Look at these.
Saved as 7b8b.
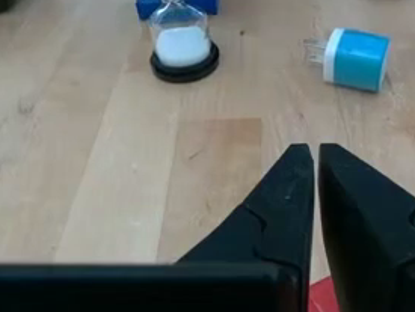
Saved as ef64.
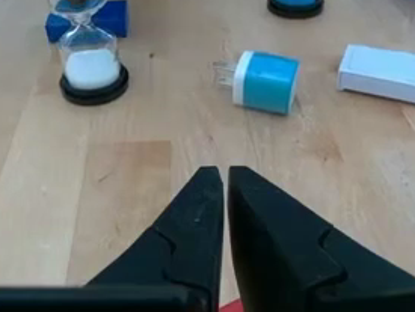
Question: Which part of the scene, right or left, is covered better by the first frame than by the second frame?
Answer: Left.

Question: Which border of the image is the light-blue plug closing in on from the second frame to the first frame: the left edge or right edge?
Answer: Right edge.

